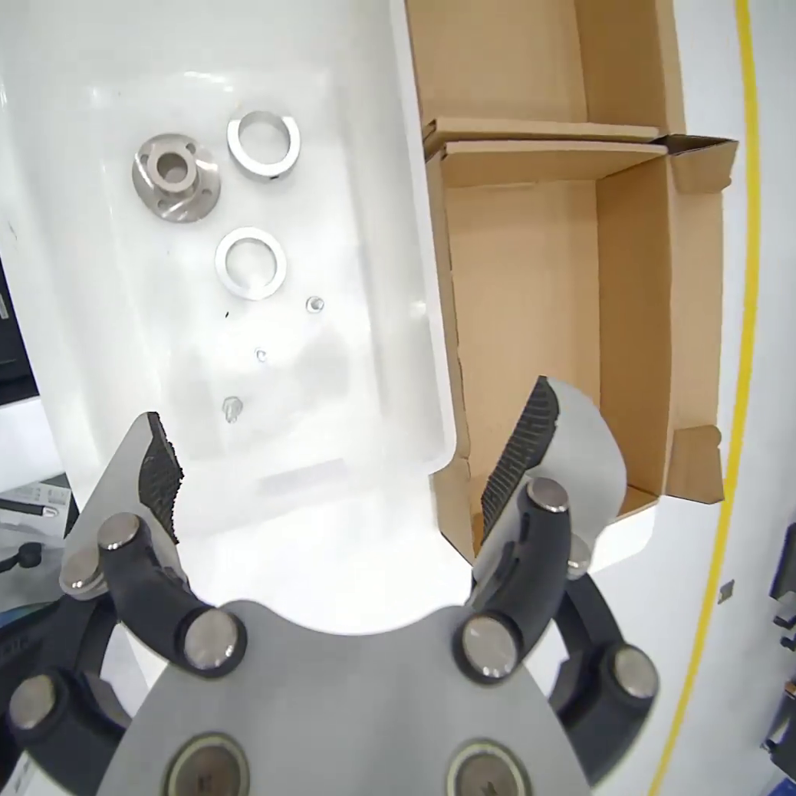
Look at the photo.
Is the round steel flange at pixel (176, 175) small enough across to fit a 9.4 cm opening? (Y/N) Y.
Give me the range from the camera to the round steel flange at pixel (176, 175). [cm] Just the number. 23.6
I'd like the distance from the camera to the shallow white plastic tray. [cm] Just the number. 26.1
